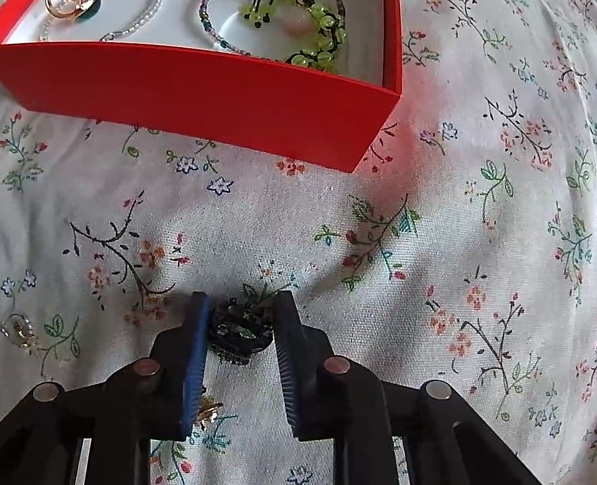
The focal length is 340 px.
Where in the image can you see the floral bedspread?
(500, 230)

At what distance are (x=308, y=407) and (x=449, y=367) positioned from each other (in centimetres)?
8.1

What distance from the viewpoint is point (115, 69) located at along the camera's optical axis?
9.5 cm

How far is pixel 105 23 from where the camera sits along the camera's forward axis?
109 mm

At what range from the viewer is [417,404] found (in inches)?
2.91

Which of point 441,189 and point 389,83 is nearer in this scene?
point 389,83

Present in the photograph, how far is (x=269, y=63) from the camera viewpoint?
8.6cm

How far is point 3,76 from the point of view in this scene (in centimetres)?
9.8

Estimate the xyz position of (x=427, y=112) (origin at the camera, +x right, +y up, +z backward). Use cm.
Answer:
(6.6, 6.2, -14.9)

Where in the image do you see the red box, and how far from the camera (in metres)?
(199, 93), 0.106 metres

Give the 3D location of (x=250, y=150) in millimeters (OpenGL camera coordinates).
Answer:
(-20, 39, -139)

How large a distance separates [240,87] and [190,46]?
1.48 inches

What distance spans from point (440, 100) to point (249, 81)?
0.353 ft

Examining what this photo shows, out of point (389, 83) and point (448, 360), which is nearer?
point (389, 83)

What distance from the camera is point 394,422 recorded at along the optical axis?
7.1 cm

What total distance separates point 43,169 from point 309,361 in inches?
5.66

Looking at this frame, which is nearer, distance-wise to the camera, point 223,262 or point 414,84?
point 223,262

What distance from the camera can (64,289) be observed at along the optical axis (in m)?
0.117

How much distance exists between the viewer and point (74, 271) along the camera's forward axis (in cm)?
11.8
